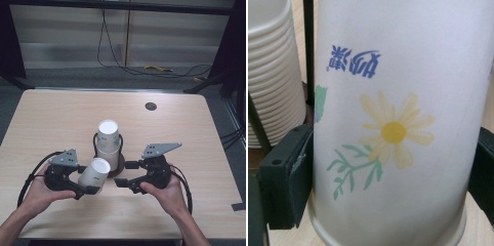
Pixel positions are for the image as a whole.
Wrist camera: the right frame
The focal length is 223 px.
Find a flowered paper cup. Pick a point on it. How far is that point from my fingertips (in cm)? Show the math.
Where the fingertips would meet: at (384, 137), depth: about 11.4 cm
Flowered paper cup: at (393, 127), depth: about 5.2 cm
Forward = object depth - fingertip depth = 5.2 - 11.4 = -6.2 cm
Right of the fingertips: about -0.3 cm
Down from the fingertips: about -0.6 cm
Total distance = sqrt(forward^2 + right^2 + down^2) = sqrt((-6.2)^2 + (-0.3)^2 + (-0.6)^2) = 6.2 cm
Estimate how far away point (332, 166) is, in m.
0.061
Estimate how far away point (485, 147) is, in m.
0.068
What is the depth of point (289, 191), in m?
0.062
